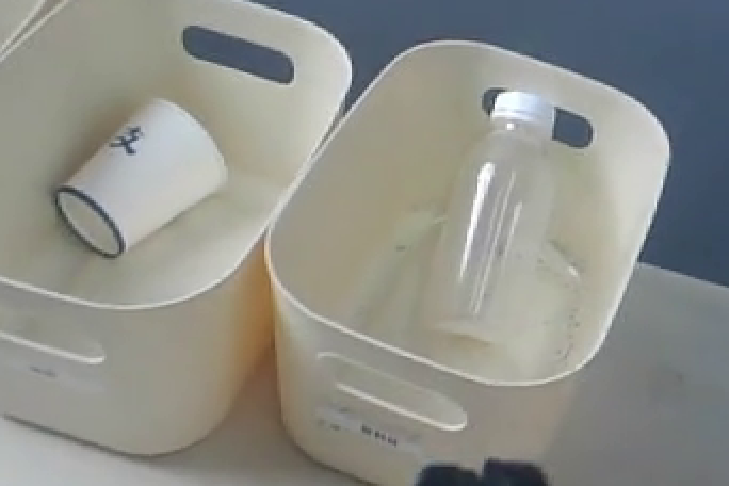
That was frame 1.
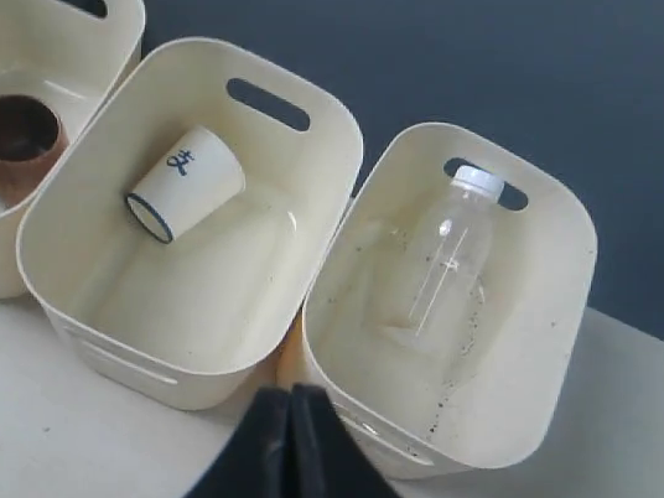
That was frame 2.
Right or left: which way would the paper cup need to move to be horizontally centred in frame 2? Right.
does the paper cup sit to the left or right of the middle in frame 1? Left.
